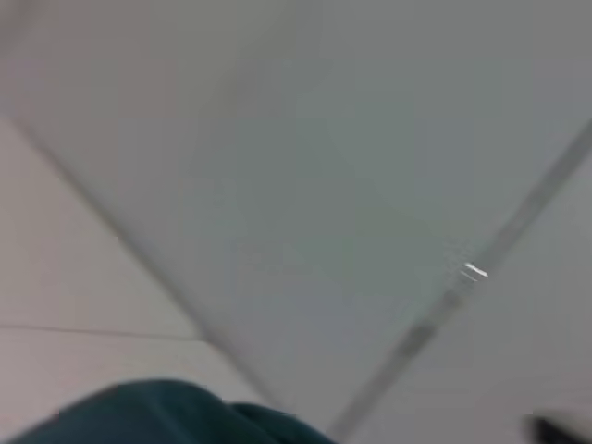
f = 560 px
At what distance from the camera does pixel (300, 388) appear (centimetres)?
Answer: 67.8cm
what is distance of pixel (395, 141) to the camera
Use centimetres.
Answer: 69.7cm
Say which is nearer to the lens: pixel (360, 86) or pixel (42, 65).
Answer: pixel (360, 86)
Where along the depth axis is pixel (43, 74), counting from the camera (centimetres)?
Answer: 86.3cm
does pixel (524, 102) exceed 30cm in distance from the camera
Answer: yes
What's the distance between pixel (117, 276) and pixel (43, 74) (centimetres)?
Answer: 38.5cm
